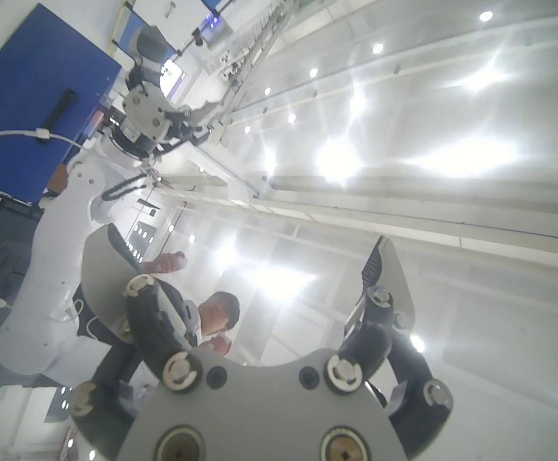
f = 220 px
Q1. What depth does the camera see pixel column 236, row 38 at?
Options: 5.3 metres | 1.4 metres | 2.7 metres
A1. 5.3 metres

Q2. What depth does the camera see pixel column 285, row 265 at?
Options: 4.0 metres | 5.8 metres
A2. 5.8 metres

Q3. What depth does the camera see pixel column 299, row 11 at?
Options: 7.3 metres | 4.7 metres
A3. 4.7 metres

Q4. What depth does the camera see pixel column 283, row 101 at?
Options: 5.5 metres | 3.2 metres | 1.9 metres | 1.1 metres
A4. 5.5 metres

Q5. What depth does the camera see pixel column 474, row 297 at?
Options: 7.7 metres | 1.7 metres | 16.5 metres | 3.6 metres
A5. 3.6 metres

